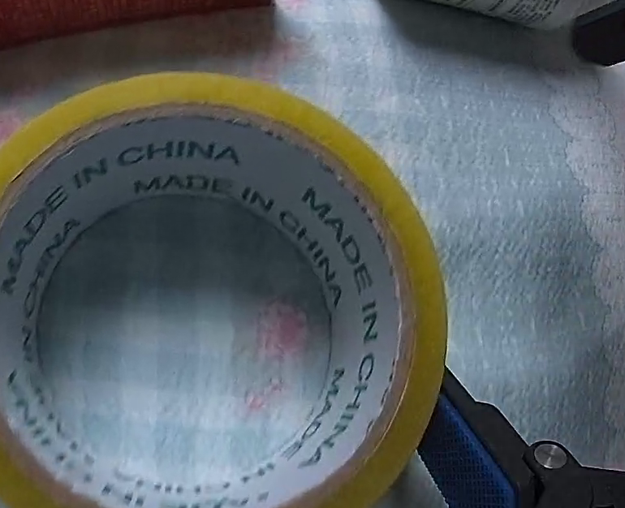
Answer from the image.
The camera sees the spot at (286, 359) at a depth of 12 cm.
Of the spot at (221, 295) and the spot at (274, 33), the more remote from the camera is the spot at (274, 33).
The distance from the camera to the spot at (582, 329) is 14 cm.
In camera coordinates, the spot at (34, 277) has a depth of 10 cm.
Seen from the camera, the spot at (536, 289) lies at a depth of 14 cm.
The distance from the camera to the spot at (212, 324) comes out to 12 cm.
